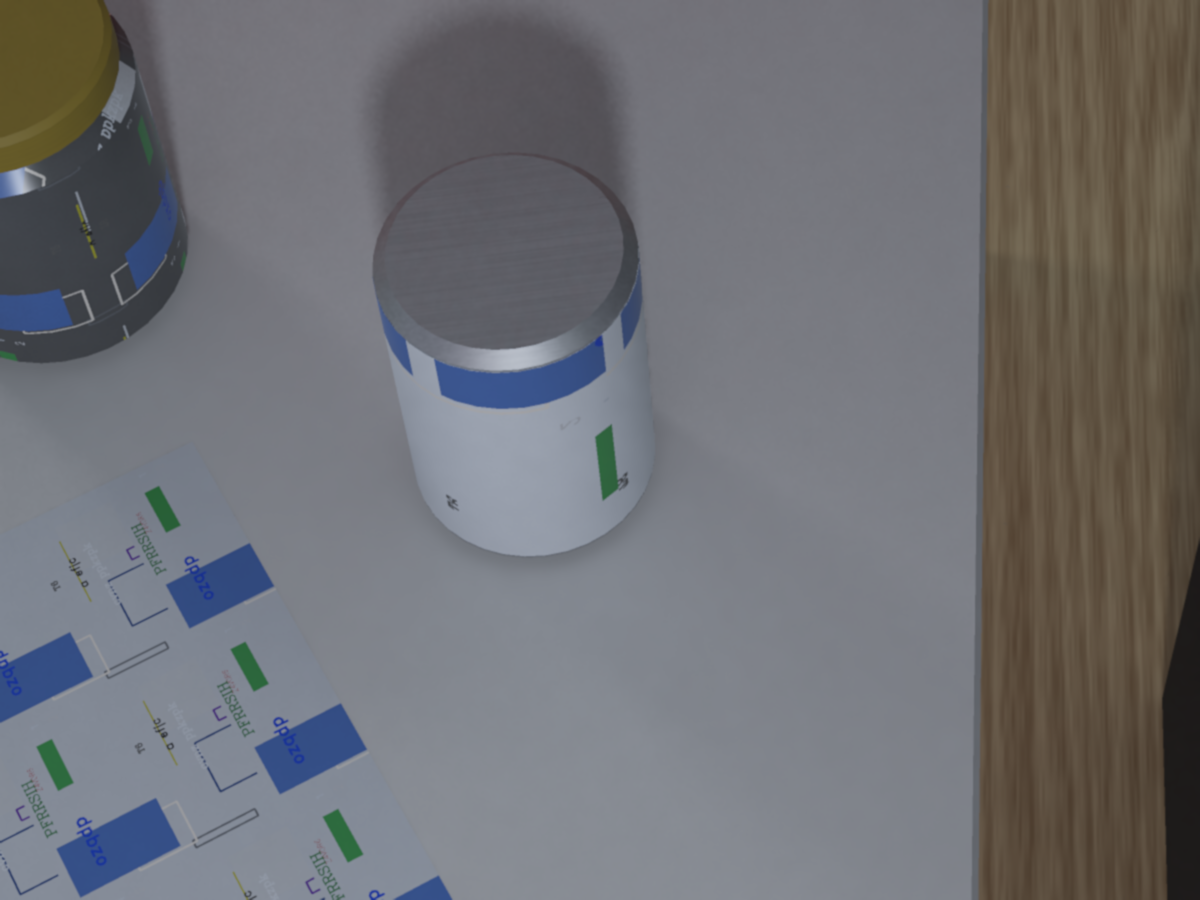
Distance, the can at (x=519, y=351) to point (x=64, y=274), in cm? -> 17.3 cm
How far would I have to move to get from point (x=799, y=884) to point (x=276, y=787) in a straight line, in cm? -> approx 15.3 cm
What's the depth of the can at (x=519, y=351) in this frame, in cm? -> Looks like 77.1 cm.
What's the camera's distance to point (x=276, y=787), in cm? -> Point (x=276, y=787) sits about 82.8 cm away.
